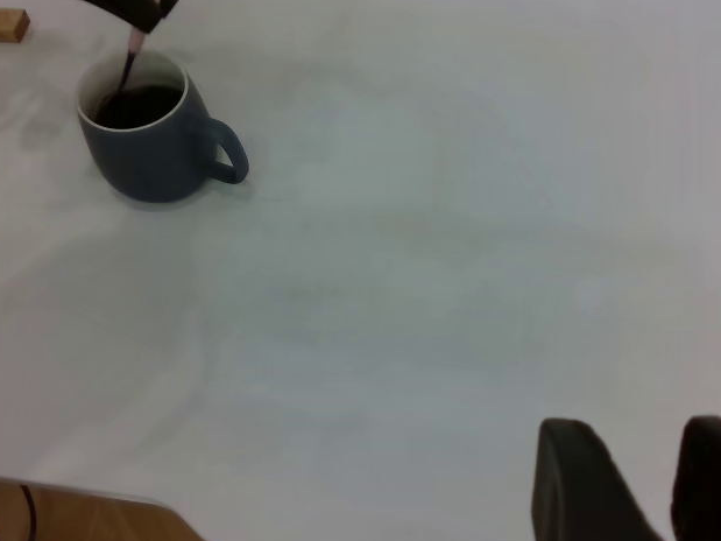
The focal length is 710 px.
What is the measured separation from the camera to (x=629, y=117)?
64.1cm

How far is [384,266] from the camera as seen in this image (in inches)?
21.89

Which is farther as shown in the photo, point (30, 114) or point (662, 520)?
point (30, 114)

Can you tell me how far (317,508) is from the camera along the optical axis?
0.46 m

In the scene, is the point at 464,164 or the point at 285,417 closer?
the point at 285,417

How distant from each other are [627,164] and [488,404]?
0.840 ft

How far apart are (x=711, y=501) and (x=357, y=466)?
0.38m

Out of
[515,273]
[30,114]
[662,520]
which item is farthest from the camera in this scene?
[30,114]

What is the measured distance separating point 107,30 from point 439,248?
15.35 inches

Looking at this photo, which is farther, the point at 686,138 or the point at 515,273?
the point at 686,138

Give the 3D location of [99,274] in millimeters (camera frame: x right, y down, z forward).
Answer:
(-201, 3, 546)

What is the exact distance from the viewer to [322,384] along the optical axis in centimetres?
50.5

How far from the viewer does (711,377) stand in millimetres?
515

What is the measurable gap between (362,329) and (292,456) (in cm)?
10.7

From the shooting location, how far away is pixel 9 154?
1.981ft

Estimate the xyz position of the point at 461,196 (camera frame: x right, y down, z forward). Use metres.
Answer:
(0.085, -0.062, 0.593)

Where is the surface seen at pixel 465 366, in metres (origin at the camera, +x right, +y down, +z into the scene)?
(0.076, 0.070, 0.514)

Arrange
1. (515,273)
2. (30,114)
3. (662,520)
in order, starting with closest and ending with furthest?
1. (662,520)
2. (515,273)
3. (30,114)

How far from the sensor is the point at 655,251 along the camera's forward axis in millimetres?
570

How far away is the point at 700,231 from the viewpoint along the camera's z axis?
58.0cm

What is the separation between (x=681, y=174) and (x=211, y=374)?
1.385 feet

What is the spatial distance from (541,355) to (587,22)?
0.37 meters

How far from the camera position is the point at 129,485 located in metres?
0.47
